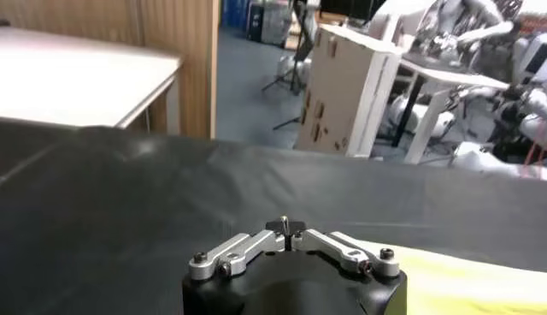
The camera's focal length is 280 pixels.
(1) in the picture how much farther away the spot at (164, 73) is than the spot at (33, 86)
I need it in centimeters. Round it.
Solution: roughly 22 centimetres
(2) Now find how far the spot at (33, 86) is from the spot at (529, 264). I need it in centimeters. Round it.
Solution: roughly 82 centimetres
(3) From where this photo was taken, how far away is the spot at (508, 31) in centimeters? Round it.
Solution: roughly 215 centimetres
(4) As seen in the photo, which lies farther from the camera: the spot at (204, 42) or the spot at (529, 264)?
Solution: the spot at (204, 42)
(5) I'd like the distance from the camera to the spot at (468, 150). I need it in centimeters. Round it.
Solution: roughly 193 centimetres
(6) Distance between the spot at (204, 42) and the spot at (468, 150) please
I need it in centimeters. Round it.
Solution: roughly 192 centimetres
(7) Estimate the distance between the camera and the spot at (506, 104). I need it in centimeters. Round it.
Solution: roughly 180 centimetres
(8) How far apart, point to point, are the spot at (508, 31) and the spot at (164, 73) in centimeters? Round it.
Solution: roughly 263 centimetres
